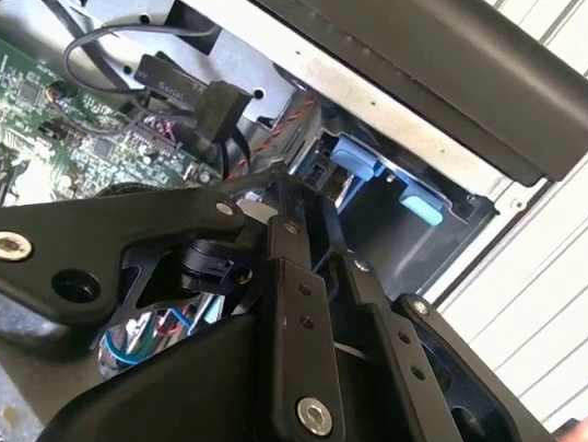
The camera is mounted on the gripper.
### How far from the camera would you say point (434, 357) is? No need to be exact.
About 0.11 m from the camera.

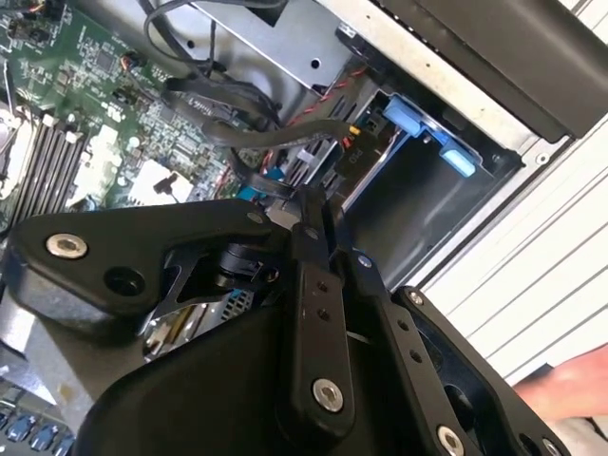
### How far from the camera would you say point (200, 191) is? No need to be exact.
About 0.33 m from the camera.

